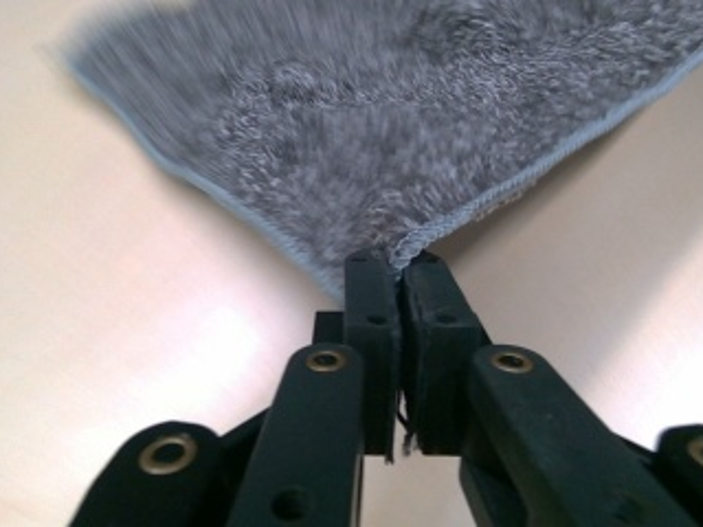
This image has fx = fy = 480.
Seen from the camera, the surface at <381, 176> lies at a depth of 18.1 cm.
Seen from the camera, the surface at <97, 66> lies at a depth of 23.7 cm.
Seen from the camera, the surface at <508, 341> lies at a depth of 16.6 cm.
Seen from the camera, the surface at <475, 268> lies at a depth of 18.0 cm.
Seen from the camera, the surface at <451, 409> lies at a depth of 8.0 cm.
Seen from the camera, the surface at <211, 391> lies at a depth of 17.0 cm.
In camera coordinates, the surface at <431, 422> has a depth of 8.1 cm.
